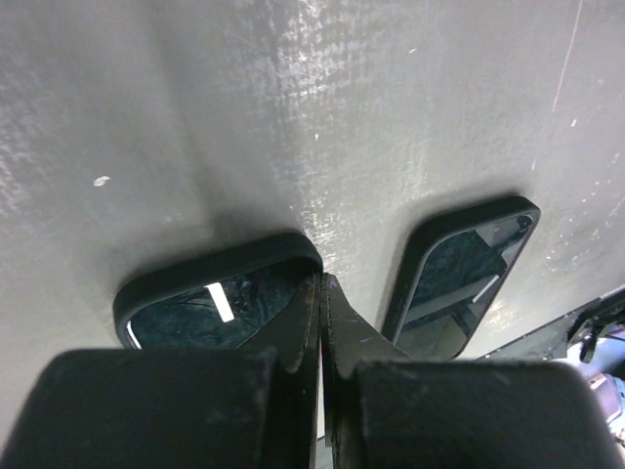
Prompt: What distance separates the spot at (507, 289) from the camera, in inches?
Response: 10.9 in

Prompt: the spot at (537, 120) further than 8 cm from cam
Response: yep

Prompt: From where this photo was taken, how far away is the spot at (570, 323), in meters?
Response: 0.414 m

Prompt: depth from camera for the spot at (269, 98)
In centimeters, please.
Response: 10.6 cm

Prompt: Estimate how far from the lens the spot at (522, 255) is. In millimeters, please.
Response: 248 mm

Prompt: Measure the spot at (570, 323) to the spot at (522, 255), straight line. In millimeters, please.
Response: 235 mm

